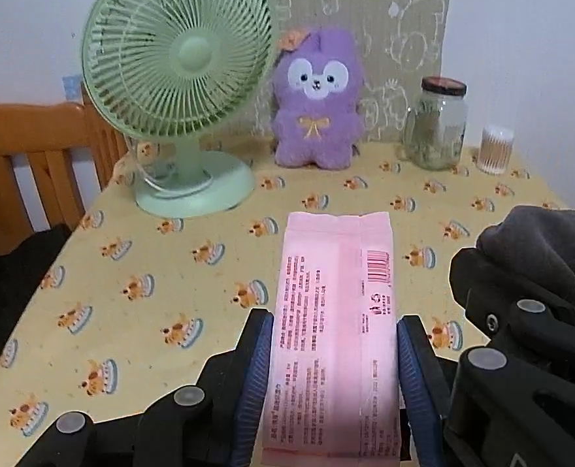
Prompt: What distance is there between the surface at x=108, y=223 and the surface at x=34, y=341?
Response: The Euclidean distance from the surface at x=108, y=223 to the surface at x=34, y=341 measures 0.204 meters.

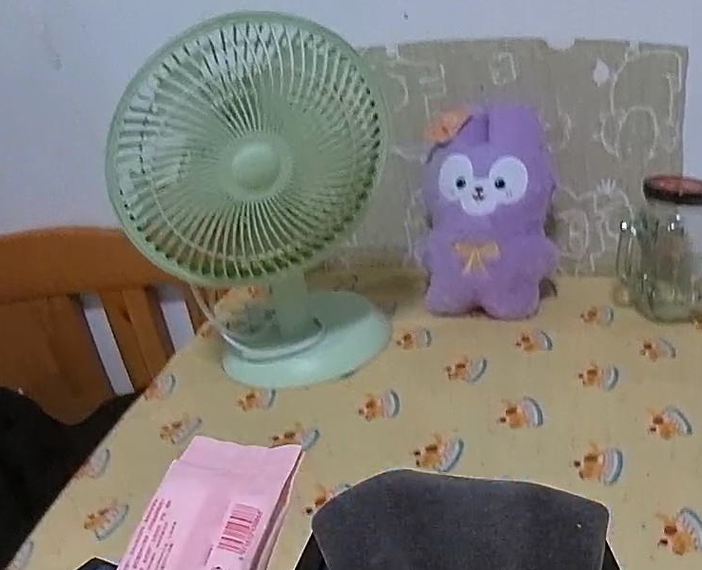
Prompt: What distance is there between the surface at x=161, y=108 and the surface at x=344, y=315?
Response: The Euclidean distance from the surface at x=161, y=108 to the surface at x=344, y=315 measures 0.294 meters.

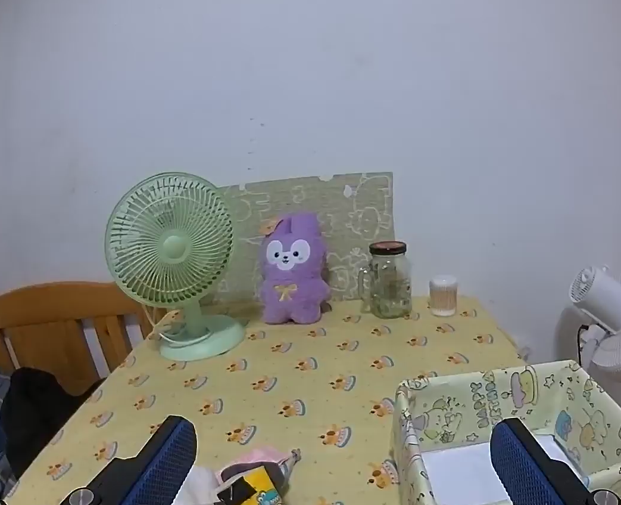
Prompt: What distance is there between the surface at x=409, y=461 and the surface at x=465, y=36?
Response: The Euclidean distance from the surface at x=409, y=461 to the surface at x=465, y=36 measures 0.823 meters.

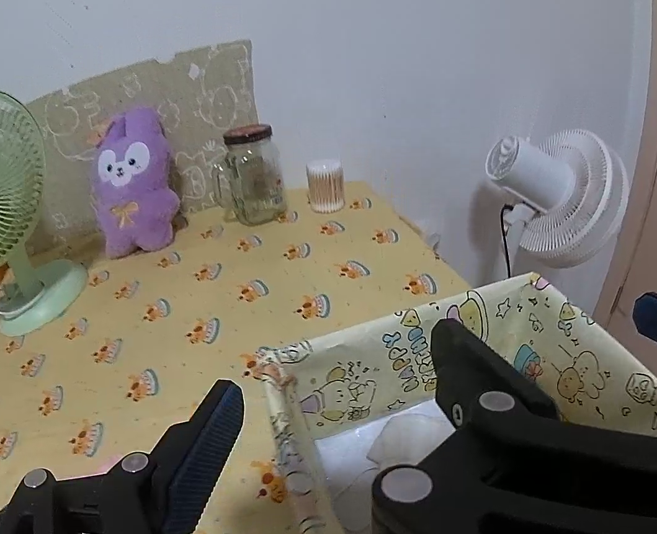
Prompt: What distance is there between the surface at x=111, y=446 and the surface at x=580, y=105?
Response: The Euclidean distance from the surface at x=111, y=446 to the surface at x=580, y=105 measures 1.087 meters.

